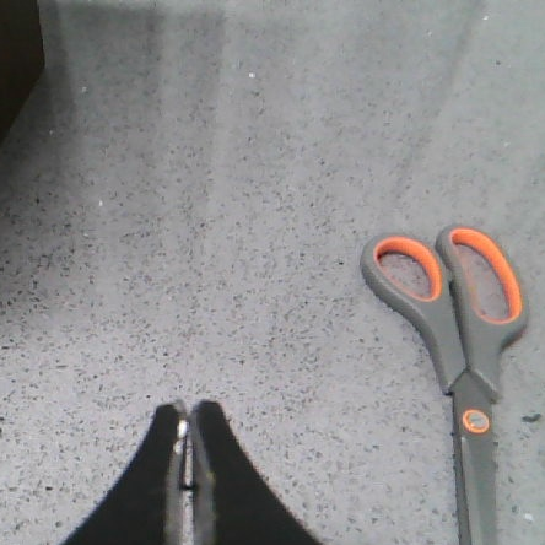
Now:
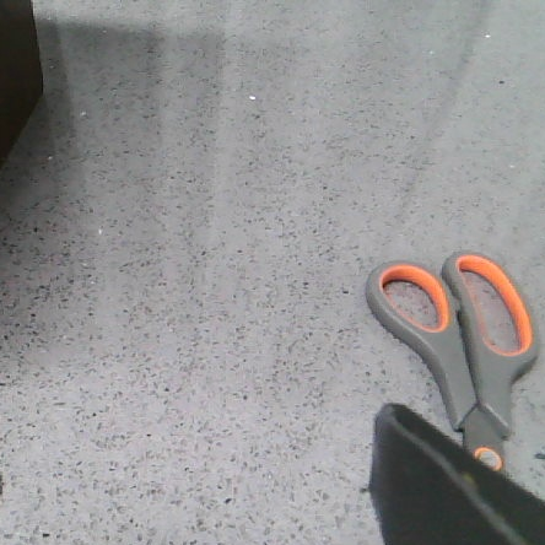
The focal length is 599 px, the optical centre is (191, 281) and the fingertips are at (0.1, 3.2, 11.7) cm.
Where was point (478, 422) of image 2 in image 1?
[467, 386]
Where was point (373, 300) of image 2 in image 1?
[368, 271]
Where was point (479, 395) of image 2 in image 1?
[469, 361]
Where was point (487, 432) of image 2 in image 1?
[477, 396]
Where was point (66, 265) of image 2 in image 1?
[68, 235]
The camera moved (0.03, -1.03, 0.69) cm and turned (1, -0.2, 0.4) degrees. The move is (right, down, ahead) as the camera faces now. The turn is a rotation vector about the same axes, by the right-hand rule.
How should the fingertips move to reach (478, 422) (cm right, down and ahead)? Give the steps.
Match in image 1: (467, 386)
Lens distortion: small
With the camera's turn undone = (467, 386) rotated by (-1, 0.2, -0.4) degrees = (471, 395)
Disparity in y = 395 - 422 = -27 px
Pixels from centre = 395 - 281 = 114 px
Depth = (focal length × move down - pixels from centre × move ahead) / disparity = (599 × (-1.03) - 114 × 0.69) / (-27) = (-616.97 - 78.66) / (-27) = -695.63 / (-27) = 25.8 cm
Right of the camera ≈ 12.2 cm
Down from the camera ≈ 6.0 cm
From the fingertips = (right, down, depth) - fingertips = (12.2, 6.0, 25.8) - (0.1, 3.2, 11.7) = (12.1, 2.8, 14.1) cm
Between the fingers? no
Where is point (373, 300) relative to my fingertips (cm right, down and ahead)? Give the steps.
Match in image 1: (368, 271)
Lens distortion: small
With the camera's turn undone = (368, 271) rotated by (-1, 0.2, -0.4) degrees = (370, 280)
Disparity in y = 280 - 300 = -20 px
Pixels from centre = 280 - 281 = -1 px
Depth = (focal length × move down - pixels from centre × move ahead) / disparity = (599 × (-1.03) - (-1) × 0.69) / (-20) = (-616.97 - (-0.69)) / (-20) = -616.28 / (-20) = 30.8 cm
Right of the camera = (x - centre x) × depth / focal length = (373 - 191) × 30.8 / 599 = 9.4 cm
Down from the camera = (y - centre y) × depth / focal length = (300 - 281) × 30.8 / 599 = 1.0 cm
From the fingertips = (right, down, depth) - fingertips = (9.4, 1.0, 30.8) - (0.1, 3.2, 11.7) = (9.3, -2.2, 19.1) cm
Between the fingers? no
